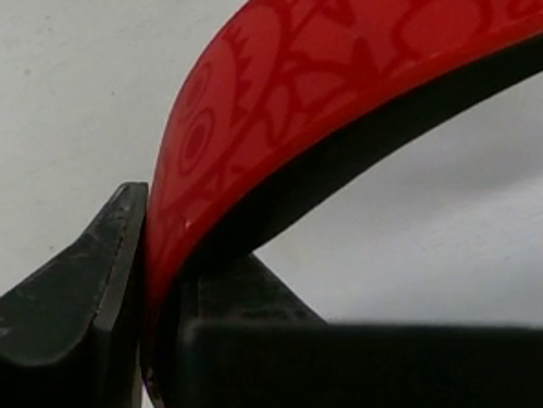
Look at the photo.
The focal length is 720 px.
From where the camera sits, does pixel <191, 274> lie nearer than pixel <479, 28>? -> No.
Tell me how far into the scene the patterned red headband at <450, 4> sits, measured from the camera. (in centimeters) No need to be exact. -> 8
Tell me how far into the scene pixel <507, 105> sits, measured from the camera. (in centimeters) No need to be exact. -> 32
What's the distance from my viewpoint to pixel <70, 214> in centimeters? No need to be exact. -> 37
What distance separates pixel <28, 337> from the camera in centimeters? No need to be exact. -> 7
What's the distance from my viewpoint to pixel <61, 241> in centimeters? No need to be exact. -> 37
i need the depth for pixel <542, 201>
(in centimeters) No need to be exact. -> 33
